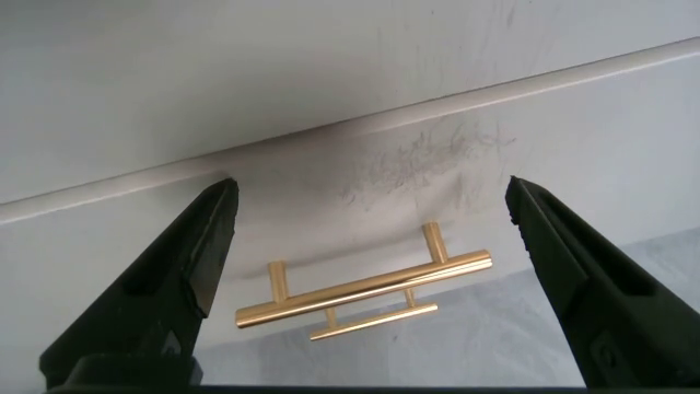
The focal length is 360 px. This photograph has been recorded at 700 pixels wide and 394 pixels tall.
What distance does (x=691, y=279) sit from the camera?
1.897 feet
